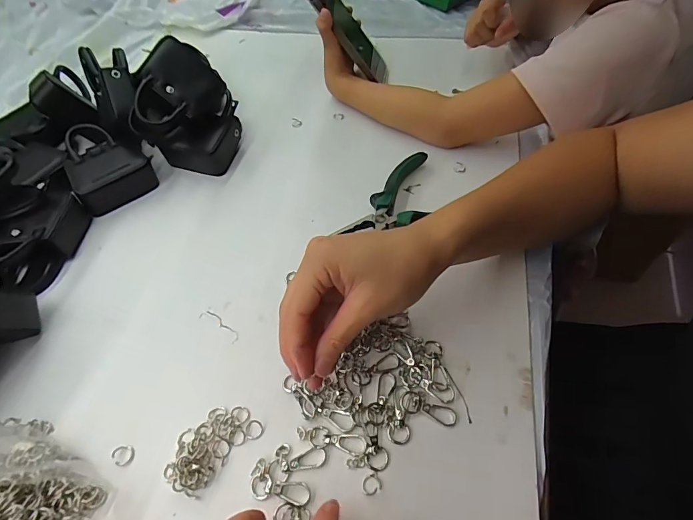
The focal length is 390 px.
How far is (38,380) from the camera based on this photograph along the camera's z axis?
1.033 feet

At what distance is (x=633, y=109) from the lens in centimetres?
37.1

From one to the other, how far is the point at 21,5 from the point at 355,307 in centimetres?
89.1

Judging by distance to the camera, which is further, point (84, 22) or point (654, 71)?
point (84, 22)

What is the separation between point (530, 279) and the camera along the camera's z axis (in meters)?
0.336

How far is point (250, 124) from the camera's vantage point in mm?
483

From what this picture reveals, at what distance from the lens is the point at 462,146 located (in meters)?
0.437

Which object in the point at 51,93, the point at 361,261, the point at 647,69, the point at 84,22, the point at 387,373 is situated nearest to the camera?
the point at 361,261

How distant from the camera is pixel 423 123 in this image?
439mm

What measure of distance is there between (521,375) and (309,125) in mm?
363

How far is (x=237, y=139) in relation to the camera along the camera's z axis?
17.61 inches

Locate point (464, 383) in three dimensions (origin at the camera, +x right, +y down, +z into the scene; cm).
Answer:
(8.8, 9.2, 29.0)

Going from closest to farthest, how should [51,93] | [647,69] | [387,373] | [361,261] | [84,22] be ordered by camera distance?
[361,261], [387,373], [647,69], [51,93], [84,22]

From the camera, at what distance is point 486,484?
0.251 meters

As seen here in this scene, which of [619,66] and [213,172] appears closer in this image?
[619,66]

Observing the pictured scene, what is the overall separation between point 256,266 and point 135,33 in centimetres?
49.0

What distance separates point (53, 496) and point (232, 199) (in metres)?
0.304

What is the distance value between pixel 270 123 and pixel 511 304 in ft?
1.130

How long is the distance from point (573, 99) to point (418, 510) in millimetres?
375

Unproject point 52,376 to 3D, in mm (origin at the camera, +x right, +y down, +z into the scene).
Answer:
(-242, 96, 321)

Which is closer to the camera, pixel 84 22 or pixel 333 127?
pixel 333 127

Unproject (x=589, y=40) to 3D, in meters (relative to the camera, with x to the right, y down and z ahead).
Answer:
(0.217, -0.196, 0.348)

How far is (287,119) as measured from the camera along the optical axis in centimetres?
47.9
